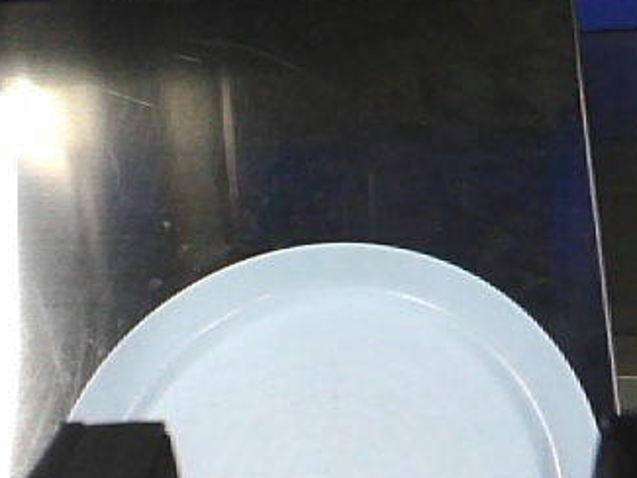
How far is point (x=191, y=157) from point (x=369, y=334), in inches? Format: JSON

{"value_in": 5.0}

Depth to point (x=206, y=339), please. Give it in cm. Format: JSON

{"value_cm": 37.3}

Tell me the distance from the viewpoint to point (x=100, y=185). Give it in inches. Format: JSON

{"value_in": 17.2}

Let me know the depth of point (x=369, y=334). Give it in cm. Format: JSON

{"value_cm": 36.8}

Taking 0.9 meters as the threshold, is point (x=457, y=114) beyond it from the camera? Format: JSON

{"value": false}

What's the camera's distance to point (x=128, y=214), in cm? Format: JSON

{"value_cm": 42.6}

